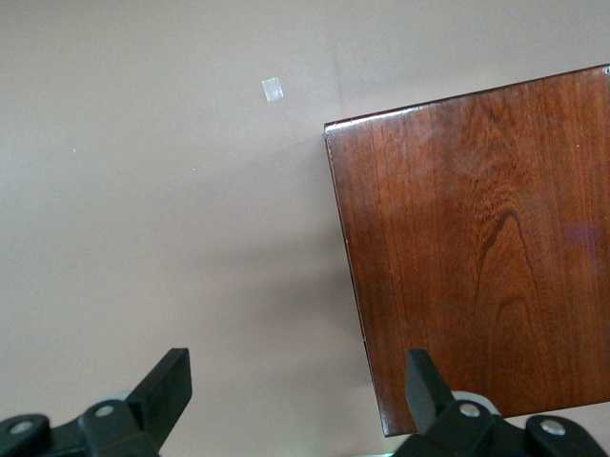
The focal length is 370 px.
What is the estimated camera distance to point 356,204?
13.81 inches

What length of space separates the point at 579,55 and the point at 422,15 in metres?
0.23

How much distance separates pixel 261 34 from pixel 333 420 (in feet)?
2.07

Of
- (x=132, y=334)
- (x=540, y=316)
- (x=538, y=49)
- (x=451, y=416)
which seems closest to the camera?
(x=451, y=416)

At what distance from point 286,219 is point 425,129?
283mm

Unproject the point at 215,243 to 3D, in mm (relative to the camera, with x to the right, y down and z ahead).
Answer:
(-145, 17, 580)

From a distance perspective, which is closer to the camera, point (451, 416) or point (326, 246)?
point (451, 416)

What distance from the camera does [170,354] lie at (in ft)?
0.47

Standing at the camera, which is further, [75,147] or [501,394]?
[75,147]

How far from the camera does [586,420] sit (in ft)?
2.06

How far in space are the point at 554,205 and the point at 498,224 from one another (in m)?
0.06

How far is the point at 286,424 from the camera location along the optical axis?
64.9 centimetres

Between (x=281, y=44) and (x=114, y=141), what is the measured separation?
11.22 inches

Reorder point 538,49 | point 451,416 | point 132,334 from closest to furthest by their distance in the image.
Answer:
point 451,416 < point 538,49 < point 132,334

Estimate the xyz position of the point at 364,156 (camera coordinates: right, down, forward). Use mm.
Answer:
(52, -70, 341)

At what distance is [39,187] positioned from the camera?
0.57 m

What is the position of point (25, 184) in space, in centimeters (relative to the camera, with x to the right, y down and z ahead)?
(-43.9, -7.5, 56.8)

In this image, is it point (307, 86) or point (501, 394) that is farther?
point (307, 86)

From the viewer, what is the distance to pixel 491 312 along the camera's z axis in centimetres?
37.2

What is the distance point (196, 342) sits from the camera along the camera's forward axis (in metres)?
0.62

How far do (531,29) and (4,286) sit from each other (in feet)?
2.94

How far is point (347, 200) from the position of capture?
350 millimetres

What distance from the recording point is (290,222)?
570 millimetres
